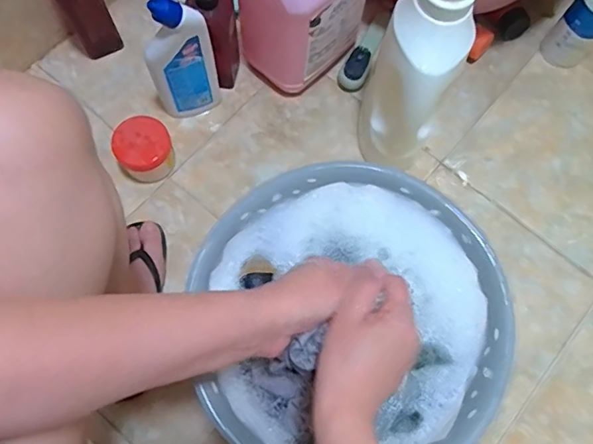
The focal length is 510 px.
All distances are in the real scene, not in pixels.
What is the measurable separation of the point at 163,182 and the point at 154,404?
0.286 meters

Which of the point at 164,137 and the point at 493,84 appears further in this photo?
the point at 493,84

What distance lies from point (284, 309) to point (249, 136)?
403mm

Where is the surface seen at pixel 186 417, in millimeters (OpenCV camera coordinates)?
(-136, 243, 632)

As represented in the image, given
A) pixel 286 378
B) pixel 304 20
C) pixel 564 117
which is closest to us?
pixel 286 378

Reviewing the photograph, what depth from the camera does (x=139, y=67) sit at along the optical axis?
712 millimetres

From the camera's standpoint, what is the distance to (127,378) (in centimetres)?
30.6

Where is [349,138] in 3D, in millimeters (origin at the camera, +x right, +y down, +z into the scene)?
(77, -121, 737)

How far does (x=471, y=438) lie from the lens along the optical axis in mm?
433

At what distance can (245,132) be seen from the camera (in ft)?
2.337

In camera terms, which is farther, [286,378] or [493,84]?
[493,84]

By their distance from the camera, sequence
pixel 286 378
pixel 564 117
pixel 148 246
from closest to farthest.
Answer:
pixel 286 378 < pixel 148 246 < pixel 564 117

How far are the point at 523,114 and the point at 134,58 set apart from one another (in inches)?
21.98

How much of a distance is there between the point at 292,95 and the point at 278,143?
77 mm

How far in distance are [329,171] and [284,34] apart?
0.207 m

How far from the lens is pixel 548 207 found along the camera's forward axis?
706 millimetres

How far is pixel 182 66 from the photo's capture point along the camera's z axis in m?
0.623

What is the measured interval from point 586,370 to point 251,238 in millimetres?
471

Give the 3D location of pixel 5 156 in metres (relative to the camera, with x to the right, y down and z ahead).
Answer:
(-0.165, -0.037, 0.289)

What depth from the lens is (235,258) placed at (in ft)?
1.607

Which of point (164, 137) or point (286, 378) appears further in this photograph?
point (164, 137)

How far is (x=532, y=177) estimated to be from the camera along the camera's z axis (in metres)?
0.710

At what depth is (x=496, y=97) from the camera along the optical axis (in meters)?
0.749
